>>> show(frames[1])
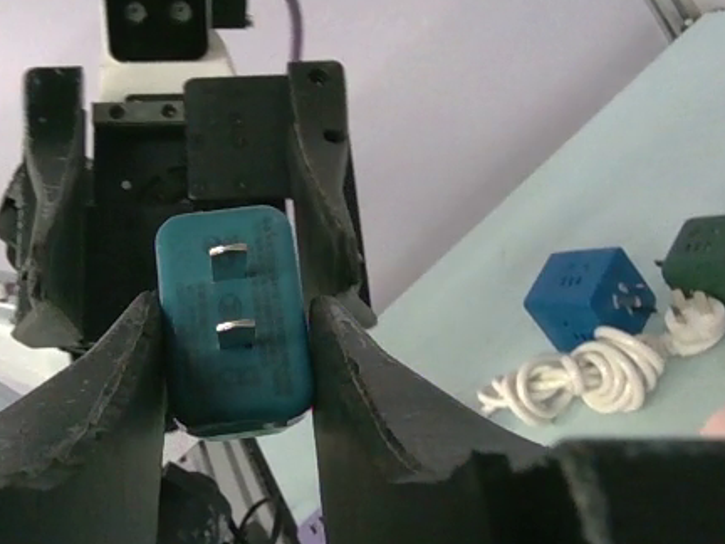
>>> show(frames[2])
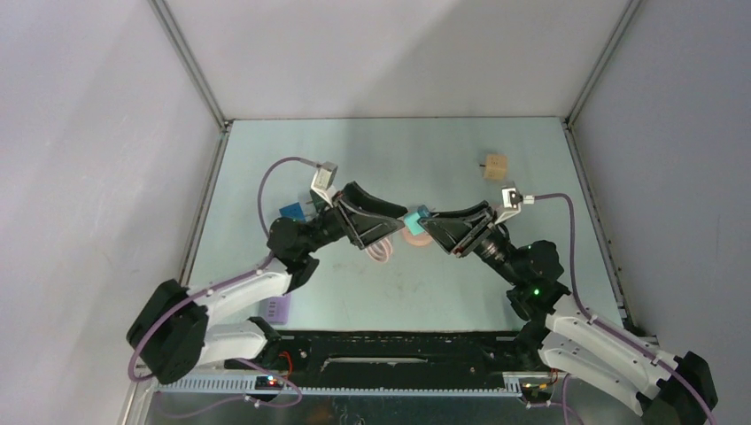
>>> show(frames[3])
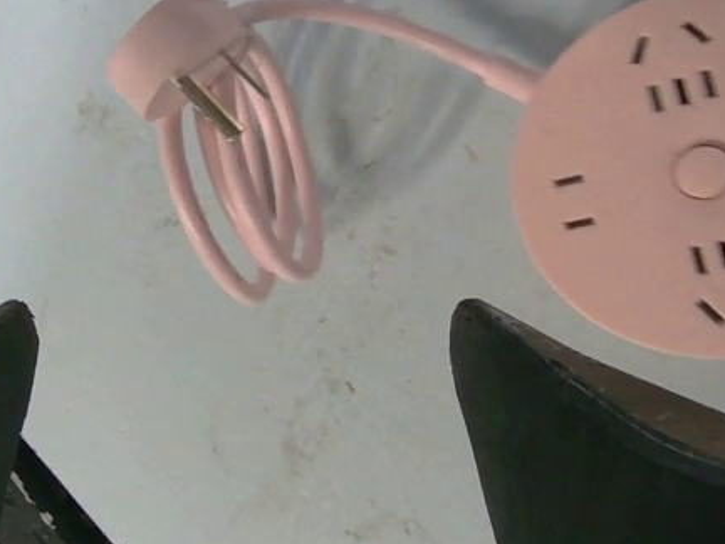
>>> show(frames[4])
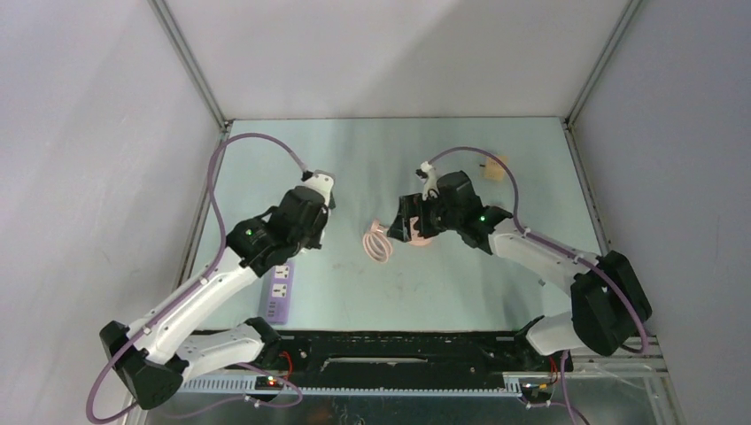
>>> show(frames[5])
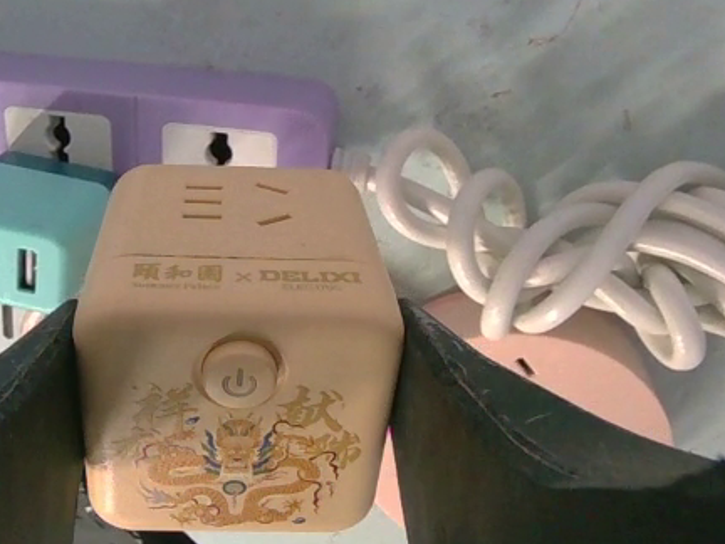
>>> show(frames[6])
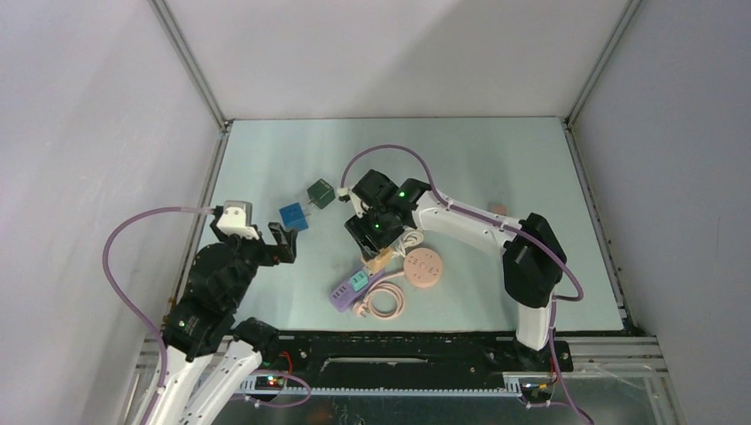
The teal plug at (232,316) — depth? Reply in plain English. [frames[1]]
The depth is 5.1 inches.
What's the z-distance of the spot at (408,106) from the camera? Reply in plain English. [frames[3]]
Maybe 10.4 inches.
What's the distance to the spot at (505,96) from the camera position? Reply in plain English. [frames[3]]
The camera is 10.0 inches from the spot at (505,96).
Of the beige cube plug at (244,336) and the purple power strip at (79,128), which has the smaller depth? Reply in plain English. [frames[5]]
The beige cube plug is closer to the camera.
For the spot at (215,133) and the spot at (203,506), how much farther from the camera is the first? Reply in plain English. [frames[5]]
Looks like 2.8 inches.
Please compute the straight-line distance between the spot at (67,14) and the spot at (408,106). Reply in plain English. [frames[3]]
Roughly 7.0 inches in a straight line.
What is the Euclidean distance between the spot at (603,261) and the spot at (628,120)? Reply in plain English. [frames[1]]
Close to 12.0 inches.
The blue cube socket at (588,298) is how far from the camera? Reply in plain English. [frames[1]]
Approximately 21.3 inches.
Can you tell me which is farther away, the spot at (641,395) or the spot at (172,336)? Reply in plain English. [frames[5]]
The spot at (641,395) is the farther one.
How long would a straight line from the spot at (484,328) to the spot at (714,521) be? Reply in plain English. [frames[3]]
My estimate is 2.5 inches.
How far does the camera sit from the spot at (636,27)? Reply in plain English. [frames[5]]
About 8.4 inches.
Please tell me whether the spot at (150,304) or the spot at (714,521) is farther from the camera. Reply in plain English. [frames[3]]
The spot at (150,304) is the farther one.
